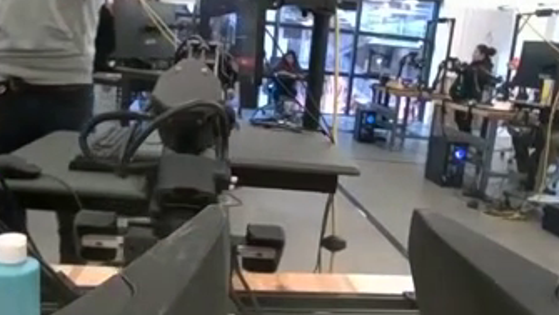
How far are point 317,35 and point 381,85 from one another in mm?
4481

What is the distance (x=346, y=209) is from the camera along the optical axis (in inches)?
171.13

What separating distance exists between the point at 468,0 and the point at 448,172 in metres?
1.879

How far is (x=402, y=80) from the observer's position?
585.1cm

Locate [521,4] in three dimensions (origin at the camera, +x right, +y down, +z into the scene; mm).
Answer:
(2512, -1590, 5629)

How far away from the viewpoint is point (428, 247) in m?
0.092

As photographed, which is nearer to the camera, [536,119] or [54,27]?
[54,27]

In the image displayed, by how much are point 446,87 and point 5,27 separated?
4491 mm

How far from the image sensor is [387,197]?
4693mm

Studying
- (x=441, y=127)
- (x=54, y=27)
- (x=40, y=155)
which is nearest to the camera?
(x=40, y=155)

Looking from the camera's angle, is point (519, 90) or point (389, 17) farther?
point (389, 17)

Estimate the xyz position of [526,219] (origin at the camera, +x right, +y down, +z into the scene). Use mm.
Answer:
(2077, 520, 4518)

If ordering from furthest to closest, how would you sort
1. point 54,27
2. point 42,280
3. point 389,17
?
point 389,17, point 54,27, point 42,280

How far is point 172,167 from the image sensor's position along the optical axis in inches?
17.73

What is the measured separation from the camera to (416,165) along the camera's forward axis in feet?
19.709

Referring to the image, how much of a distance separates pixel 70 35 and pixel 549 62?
392.7 centimetres

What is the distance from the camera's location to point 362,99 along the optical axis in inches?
239.32

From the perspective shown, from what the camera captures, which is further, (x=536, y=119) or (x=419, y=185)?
(x=419, y=185)

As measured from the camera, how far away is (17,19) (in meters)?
1.668

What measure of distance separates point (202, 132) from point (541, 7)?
600.1 cm

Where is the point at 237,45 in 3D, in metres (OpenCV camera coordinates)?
(-0.089, -0.239, 1.167)

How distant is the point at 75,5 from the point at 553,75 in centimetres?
390.0

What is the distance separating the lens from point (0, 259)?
0.506 metres
